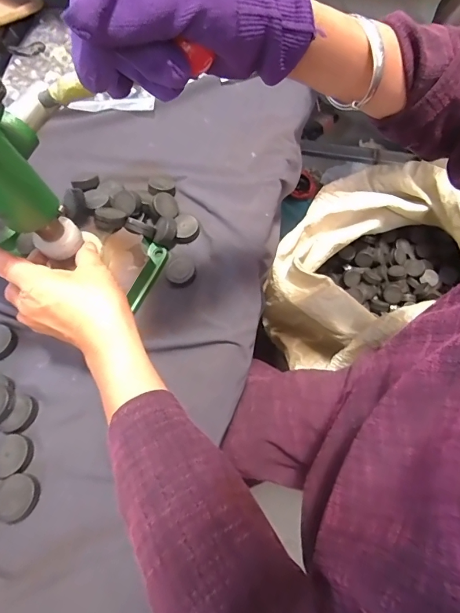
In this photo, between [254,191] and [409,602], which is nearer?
[409,602]

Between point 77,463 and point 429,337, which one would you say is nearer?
point 429,337

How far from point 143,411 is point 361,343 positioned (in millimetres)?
358

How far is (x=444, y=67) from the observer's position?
0.758ft

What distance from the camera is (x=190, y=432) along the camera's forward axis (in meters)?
0.311

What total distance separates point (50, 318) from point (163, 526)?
17.8 centimetres

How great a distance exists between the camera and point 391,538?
0.241 meters

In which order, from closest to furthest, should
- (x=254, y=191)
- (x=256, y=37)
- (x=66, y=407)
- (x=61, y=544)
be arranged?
(x=256, y=37) → (x=61, y=544) → (x=66, y=407) → (x=254, y=191)

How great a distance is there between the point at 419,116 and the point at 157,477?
311 mm

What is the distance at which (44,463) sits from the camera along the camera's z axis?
389 mm

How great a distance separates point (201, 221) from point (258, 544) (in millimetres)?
317

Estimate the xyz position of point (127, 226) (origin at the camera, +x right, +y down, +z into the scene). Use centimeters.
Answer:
(-11.2, -9.7, 43.6)

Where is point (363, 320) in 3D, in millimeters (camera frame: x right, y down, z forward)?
(201, 11, 575)

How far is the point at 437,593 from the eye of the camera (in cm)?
20.2

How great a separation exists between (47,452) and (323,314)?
35.9 centimetres

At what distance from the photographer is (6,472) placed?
38.4cm

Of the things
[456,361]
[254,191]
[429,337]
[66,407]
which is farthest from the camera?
[254,191]

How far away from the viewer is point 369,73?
0.760ft

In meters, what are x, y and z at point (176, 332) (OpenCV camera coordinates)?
(-0.051, 0.019, 0.409)

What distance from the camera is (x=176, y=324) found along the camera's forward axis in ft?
1.357

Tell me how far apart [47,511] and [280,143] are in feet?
1.520

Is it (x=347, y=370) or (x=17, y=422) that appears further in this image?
(x=347, y=370)

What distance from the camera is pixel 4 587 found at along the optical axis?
1.189 ft
